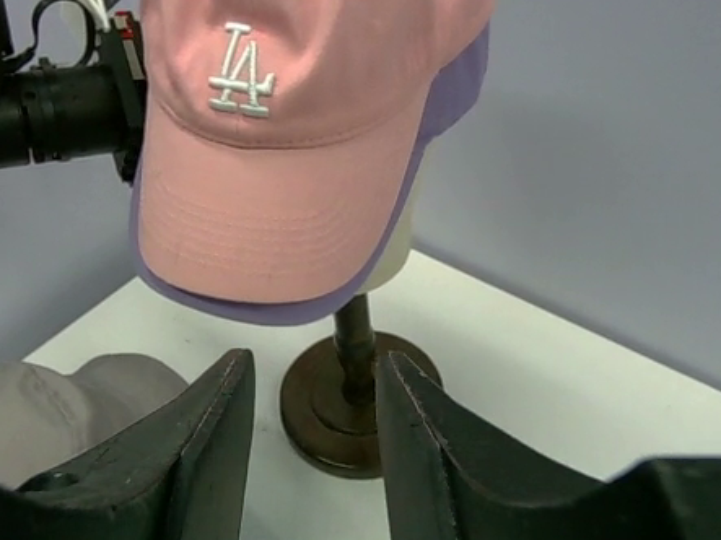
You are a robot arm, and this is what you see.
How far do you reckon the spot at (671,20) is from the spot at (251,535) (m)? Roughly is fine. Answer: approx. 0.50 m
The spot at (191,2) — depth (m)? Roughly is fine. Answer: approx. 0.29 m
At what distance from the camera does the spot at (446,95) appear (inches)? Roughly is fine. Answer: approx. 13 in
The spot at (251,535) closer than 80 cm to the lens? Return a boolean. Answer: true
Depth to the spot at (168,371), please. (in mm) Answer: approx. 464 mm
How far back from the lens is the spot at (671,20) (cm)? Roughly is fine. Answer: approx. 45 cm
